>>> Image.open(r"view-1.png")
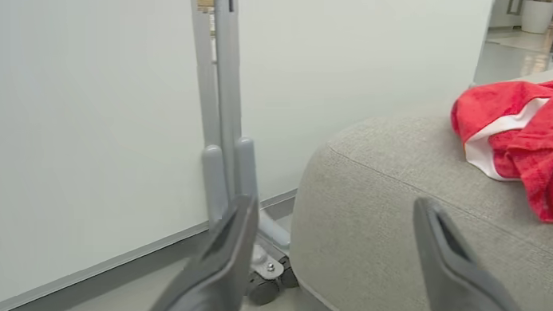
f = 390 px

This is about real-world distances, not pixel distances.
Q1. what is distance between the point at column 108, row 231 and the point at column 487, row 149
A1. 592 mm

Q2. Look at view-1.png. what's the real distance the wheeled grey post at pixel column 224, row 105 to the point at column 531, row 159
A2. 526 mm

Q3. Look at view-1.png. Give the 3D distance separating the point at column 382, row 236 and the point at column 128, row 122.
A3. 432 mm

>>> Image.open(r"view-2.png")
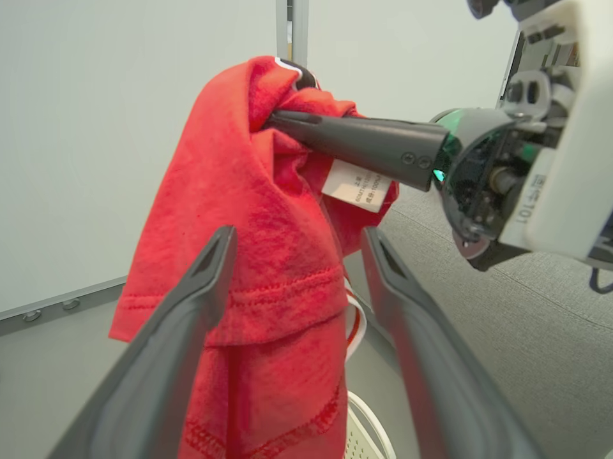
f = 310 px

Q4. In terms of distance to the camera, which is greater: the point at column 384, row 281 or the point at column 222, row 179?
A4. The point at column 222, row 179

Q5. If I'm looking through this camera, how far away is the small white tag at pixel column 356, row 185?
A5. 138 mm

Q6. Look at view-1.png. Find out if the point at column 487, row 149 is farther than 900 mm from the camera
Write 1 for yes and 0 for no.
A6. 0

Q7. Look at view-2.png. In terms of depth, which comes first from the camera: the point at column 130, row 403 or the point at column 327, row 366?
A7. The point at column 130, row 403

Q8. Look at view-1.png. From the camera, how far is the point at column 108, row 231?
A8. 678 mm

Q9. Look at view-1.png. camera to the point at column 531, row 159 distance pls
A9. 339 mm

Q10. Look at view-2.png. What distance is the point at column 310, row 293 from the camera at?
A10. 117 mm

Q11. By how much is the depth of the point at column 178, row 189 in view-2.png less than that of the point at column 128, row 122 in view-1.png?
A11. 512 mm

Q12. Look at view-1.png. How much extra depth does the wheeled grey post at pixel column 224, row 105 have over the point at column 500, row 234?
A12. 395 mm

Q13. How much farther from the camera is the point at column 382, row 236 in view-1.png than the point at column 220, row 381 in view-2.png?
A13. 318 mm

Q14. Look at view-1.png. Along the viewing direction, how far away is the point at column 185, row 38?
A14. 656 mm

